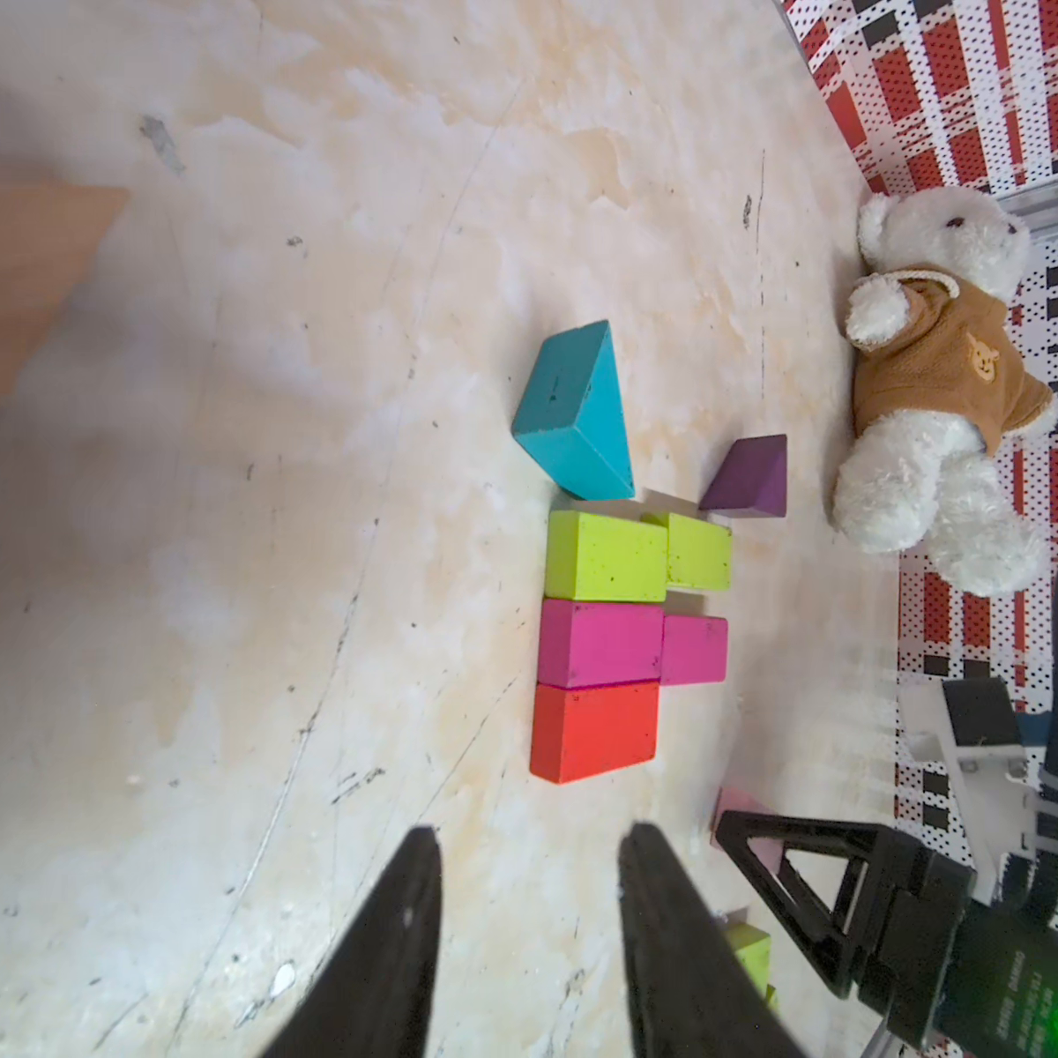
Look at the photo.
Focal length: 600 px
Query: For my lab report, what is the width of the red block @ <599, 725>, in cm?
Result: 2.9cm or so.
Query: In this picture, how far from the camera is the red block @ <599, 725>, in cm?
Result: It's 21.6cm away.
